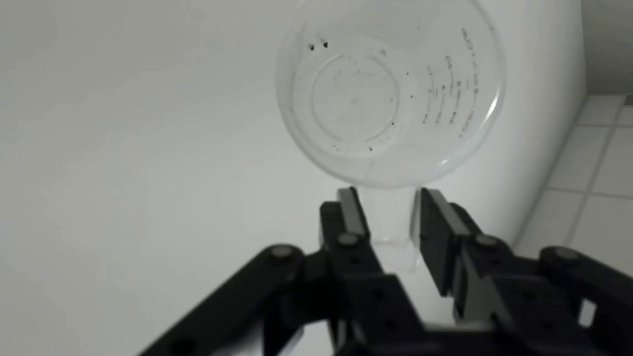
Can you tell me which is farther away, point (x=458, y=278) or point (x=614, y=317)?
Point (x=458, y=278).
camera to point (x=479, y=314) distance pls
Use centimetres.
11.2 cm.
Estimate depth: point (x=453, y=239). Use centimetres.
13.2 cm.
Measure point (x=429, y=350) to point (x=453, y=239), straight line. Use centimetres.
5.4 cm.
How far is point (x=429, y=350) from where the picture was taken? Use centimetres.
8.3 cm.
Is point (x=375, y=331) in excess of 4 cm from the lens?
Yes.
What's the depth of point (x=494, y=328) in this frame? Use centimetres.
10.1 cm.
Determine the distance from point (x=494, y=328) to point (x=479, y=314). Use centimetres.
1.2 cm.
